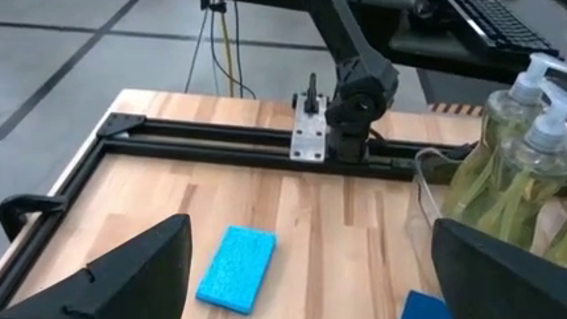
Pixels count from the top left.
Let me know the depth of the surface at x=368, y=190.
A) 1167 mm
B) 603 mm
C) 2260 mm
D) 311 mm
B)

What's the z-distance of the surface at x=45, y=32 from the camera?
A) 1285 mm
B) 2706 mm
B)

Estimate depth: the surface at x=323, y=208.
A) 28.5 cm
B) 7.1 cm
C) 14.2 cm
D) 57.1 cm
D)

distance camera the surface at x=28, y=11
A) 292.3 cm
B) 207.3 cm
A)

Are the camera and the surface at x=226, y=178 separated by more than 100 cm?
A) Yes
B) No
B)

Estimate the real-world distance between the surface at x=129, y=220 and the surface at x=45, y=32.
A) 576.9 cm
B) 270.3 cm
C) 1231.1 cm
B)

